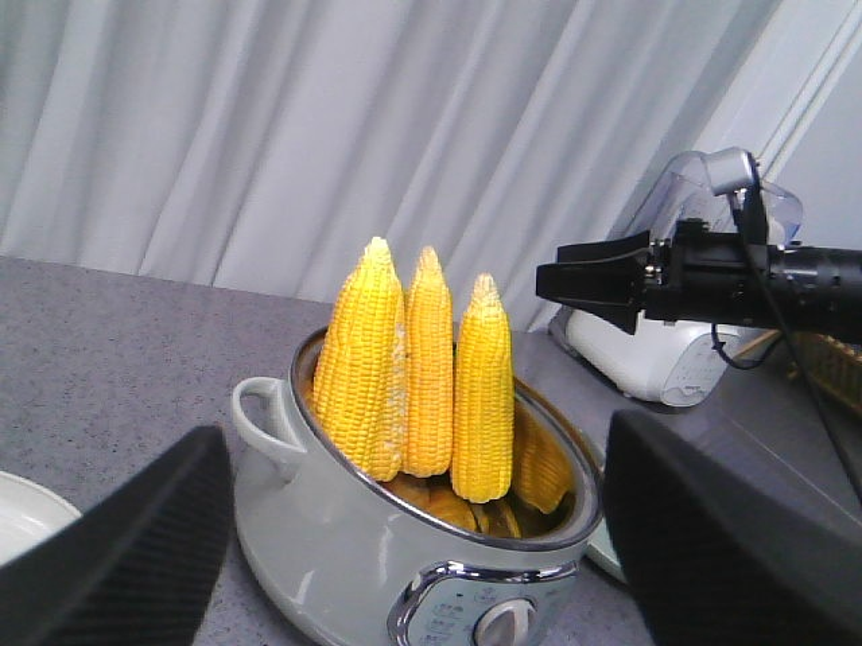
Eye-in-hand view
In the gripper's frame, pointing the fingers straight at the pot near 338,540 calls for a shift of 4.0cm left and 19.7cm down.
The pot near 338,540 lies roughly 28.4cm from the fingertips.
